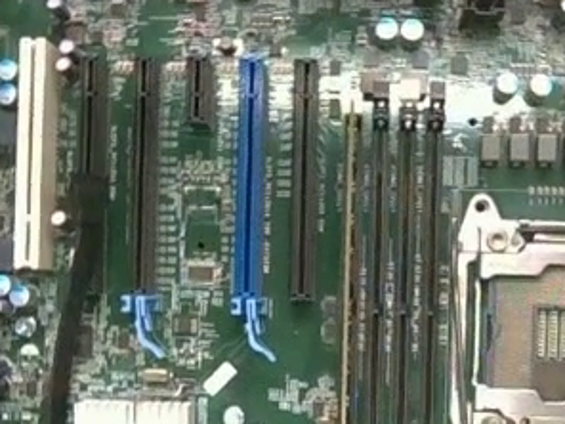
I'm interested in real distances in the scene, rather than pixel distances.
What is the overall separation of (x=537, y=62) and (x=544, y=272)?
0.265 feet

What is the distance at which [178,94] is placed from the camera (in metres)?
0.30

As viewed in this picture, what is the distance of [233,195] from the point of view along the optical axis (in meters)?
0.30

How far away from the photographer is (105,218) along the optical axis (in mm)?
299

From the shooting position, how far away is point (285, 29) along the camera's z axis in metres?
0.30

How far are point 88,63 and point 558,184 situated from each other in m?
0.18

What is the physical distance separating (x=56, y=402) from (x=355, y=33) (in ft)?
0.60

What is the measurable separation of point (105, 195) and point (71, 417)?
88 millimetres

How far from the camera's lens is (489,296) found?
0.908 ft

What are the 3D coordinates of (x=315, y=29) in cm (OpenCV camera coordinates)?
(1.4, -7.0, 30.0)

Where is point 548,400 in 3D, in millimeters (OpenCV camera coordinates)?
(100, 70, 269)

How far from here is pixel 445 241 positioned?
283mm

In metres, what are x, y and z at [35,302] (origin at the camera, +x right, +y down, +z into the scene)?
(-0.096, 0.036, 0.300)

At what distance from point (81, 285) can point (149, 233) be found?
0.03 meters

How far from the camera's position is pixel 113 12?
309 millimetres

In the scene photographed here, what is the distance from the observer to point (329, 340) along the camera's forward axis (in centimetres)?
28.5

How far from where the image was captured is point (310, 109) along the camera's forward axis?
288 millimetres
